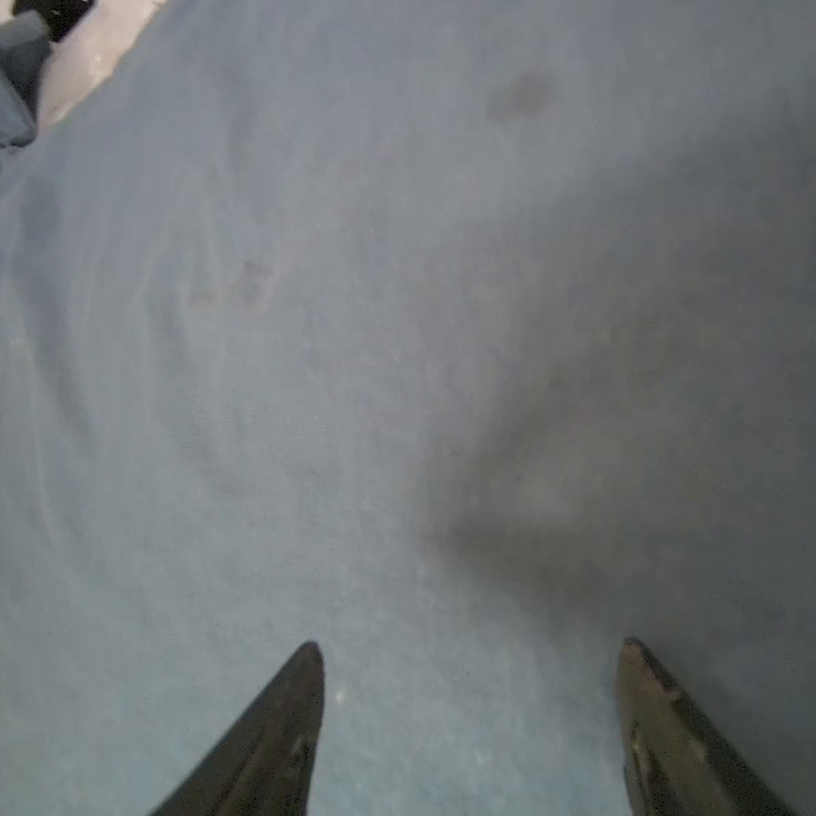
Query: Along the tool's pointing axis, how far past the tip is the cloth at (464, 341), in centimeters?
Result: 5.4 centimeters
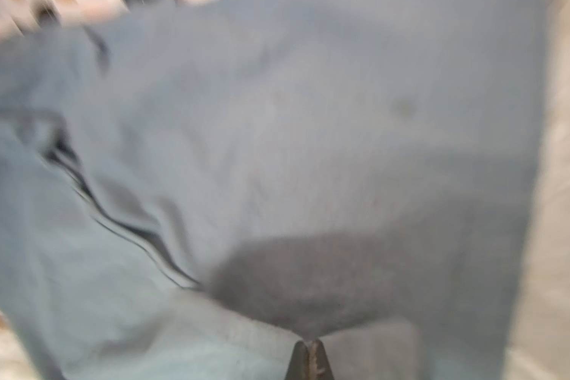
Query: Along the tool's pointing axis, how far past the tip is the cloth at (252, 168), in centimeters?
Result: 12.0 centimeters
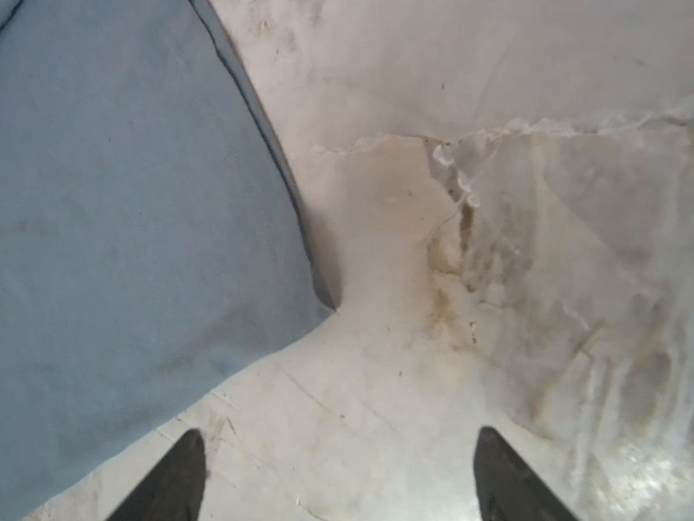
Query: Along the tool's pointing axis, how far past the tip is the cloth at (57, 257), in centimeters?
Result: 12.9 centimeters
